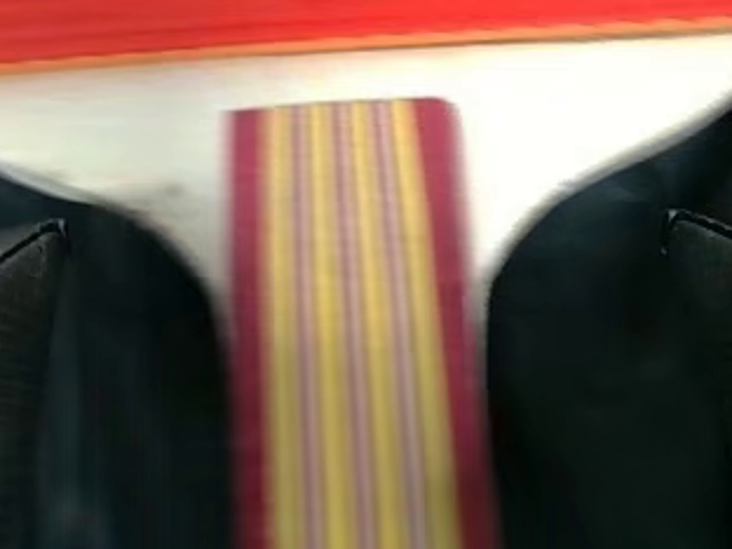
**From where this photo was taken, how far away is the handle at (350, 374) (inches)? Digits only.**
3.9

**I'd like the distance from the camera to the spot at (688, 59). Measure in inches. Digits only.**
4.4

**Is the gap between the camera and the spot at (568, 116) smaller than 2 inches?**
no

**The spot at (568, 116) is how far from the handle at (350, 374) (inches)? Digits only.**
1.6

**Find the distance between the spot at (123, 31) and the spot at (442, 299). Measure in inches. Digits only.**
2.0

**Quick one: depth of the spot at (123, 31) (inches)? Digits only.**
4.3

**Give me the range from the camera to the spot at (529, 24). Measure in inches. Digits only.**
4.3

